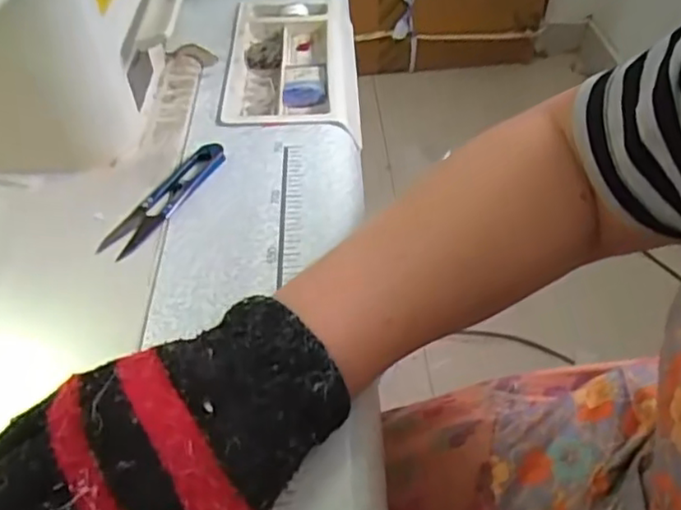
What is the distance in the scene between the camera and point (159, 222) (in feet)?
1.278

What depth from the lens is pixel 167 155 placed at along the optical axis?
0.440 metres

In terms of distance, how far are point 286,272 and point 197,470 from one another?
0.154 meters

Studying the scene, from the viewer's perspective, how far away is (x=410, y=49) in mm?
1763

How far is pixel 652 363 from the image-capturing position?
1.478ft

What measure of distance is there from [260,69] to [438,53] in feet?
4.458

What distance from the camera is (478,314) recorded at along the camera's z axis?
342mm

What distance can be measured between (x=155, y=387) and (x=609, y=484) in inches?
11.70

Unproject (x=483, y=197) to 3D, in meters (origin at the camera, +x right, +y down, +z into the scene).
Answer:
(0.072, -0.029, 0.328)

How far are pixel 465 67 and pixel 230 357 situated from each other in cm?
171.8

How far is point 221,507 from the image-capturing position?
236 millimetres

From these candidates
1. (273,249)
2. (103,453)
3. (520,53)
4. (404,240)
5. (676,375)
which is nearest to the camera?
(103,453)

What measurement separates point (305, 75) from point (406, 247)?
0.853 feet

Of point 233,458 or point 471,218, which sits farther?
point 471,218

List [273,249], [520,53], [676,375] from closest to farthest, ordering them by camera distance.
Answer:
[676,375]
[273,249]
[520,53]

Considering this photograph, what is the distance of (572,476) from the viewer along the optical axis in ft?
1.369

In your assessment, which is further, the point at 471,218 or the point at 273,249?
the point at 273,249

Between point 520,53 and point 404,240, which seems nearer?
point 404,240

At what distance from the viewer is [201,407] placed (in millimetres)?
244

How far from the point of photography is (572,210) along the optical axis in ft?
1.105

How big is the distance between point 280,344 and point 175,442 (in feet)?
0.183

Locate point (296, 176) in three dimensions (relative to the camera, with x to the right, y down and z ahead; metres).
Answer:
(-0.029, -0.051, 0.424)

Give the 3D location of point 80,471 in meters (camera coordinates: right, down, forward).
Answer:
(-0.090, 0.075, 0.226)
